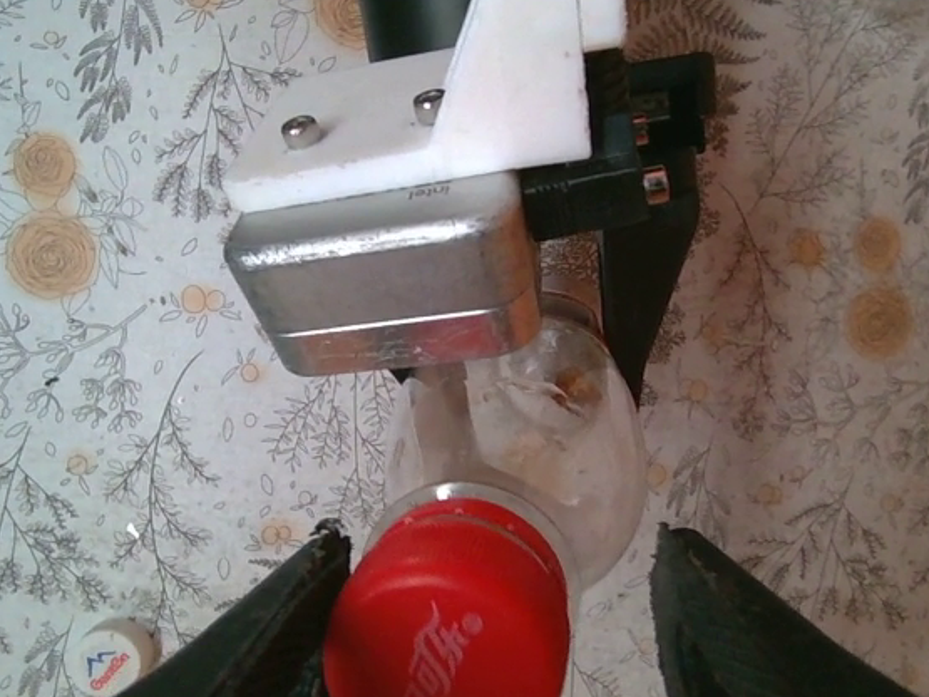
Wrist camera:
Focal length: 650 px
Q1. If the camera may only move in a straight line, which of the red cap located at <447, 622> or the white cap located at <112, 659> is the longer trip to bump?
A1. The white cap

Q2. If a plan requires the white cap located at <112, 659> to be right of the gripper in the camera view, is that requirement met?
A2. No

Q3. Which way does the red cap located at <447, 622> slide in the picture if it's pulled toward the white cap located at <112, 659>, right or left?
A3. Left

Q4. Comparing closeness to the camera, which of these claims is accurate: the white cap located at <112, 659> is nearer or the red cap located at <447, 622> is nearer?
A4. The red cap is nearer

